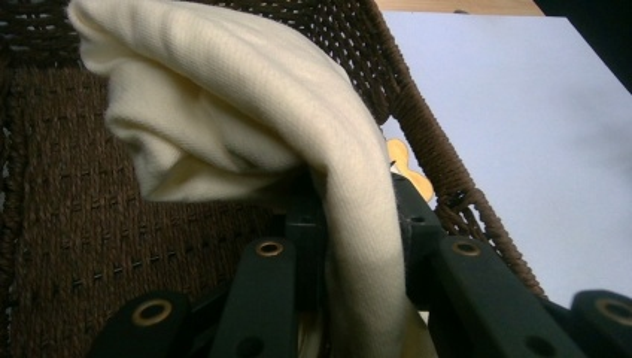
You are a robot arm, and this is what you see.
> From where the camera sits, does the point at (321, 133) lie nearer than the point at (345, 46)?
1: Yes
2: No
1
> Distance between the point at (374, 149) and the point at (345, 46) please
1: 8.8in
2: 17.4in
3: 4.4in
1
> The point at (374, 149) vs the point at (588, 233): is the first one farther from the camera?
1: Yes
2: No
2
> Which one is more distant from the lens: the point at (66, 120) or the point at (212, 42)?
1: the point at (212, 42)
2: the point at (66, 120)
2
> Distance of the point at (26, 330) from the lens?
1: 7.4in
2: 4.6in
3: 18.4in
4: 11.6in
1
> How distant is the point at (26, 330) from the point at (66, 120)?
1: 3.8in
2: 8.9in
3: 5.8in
3
